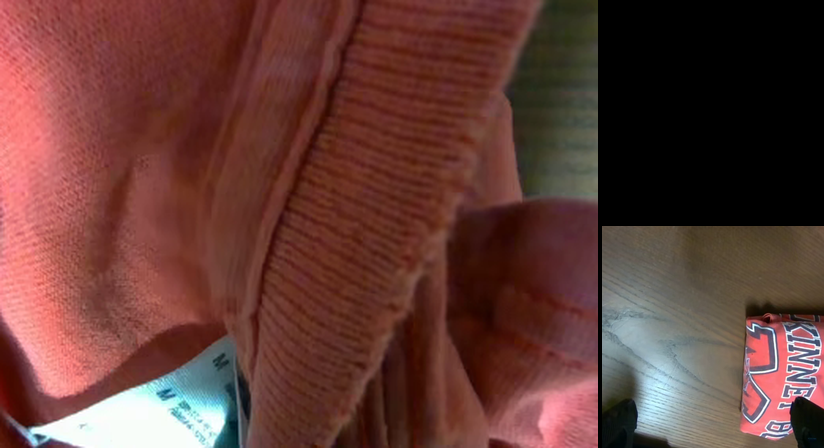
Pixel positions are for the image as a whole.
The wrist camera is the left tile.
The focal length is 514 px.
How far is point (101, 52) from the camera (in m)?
0.075
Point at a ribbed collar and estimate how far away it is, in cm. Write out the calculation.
Pixel: (342, 228)
Edges: (284, 203), (428, 261)
Span in pixels = √((428 - 284)² + (261 - 203)²) = 155 px
Actual span ≈ 2.3 cm
Depth = focal length · actual span / span in pixels = 514 · 2.3 / 155 = 7.6 cm
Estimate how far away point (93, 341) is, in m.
0.093
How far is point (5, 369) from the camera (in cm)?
9.3
